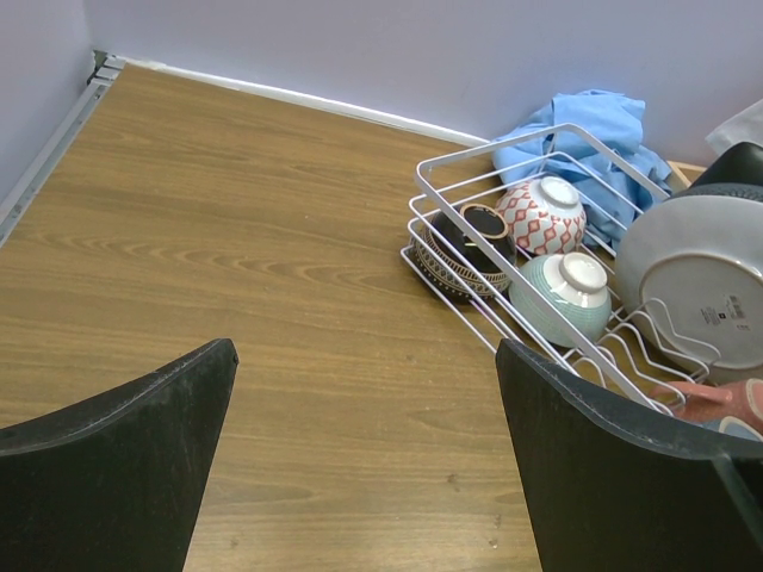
The straight-line distance between the gripper tips and the white round plate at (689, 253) is 15.3 in.
The horizontal offset in the image from the tool tip to the mug at (737, 399) is 11.4 in right.
The approach depth from the fingertips to the mug at (737, 399) is about 3.5 in.
